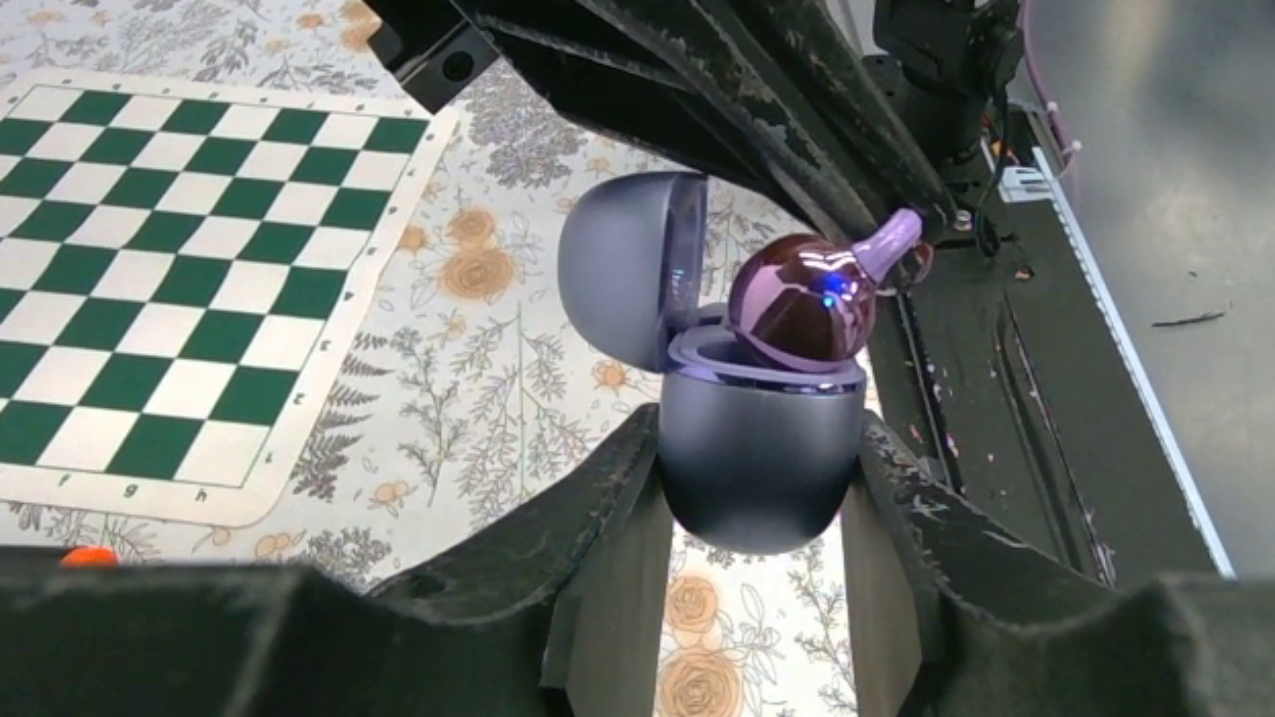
(1) What's the actual width across the lid @ 634,221 in m?
Solution: 0.018m.
(2) what is distance of the charging case to the camera
a: 0.174m
b: 0.108m
Solution: b: 0.108m
(3) What's the distance to the lilac earbud @ 804,289 from the camera position?
a: 0.107m
b: 0.206m
Solution: a: 0.107m
(4) What is the distance between the camera and the lid @ 634,221?
a: 0.012m
b: 0.109m
c: 0.025m
d: 0.052m
Solution: b: 0.109m
